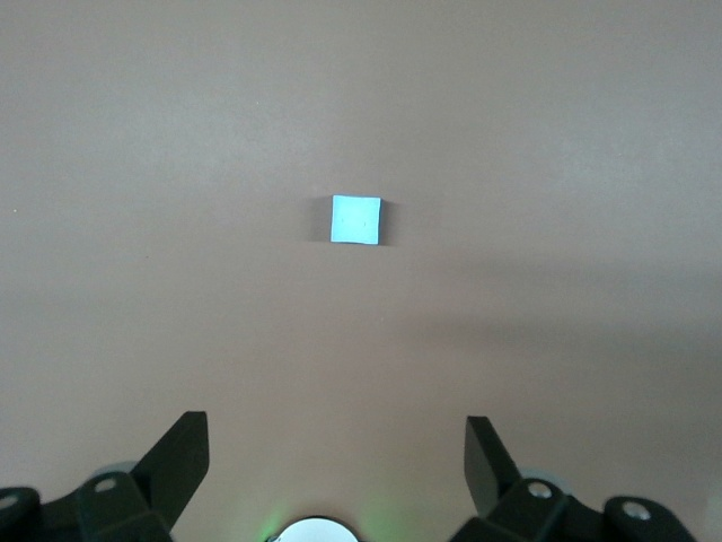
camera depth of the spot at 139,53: 22.8 in
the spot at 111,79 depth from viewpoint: 23.1 in
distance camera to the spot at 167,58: 22.9 in
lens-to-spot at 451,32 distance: 22.5 in
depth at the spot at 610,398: 26.1 in
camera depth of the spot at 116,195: 24.2 in
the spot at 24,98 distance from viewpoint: 23.3 in
